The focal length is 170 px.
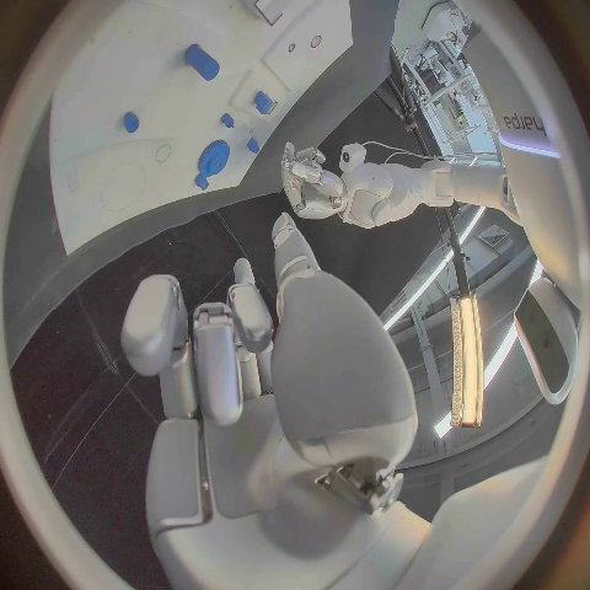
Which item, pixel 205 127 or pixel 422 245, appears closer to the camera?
pixel 205 127

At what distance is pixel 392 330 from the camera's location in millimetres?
2457

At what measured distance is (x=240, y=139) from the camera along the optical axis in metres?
0.254

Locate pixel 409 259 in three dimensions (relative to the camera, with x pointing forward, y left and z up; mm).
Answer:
(1038, -904, 206)

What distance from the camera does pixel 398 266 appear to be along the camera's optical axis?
1.048 meters

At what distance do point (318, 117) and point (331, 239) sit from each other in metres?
0.655

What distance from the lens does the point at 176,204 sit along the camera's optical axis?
0.815 ft

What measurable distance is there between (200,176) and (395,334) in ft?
10.014

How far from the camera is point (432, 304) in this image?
2596mm

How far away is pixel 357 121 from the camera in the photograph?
1.787 feet

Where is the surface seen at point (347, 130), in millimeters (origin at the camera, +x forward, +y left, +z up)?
(575, -259, 584)

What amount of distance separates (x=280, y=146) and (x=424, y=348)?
8.768ft

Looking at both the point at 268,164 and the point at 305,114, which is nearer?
the point at 305,114

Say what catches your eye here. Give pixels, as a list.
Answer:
- board [117, 183]

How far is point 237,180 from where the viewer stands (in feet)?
1.232

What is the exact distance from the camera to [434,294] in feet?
8.538

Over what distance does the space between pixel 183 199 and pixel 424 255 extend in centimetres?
148.0

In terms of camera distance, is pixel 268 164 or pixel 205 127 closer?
pixel 205 127
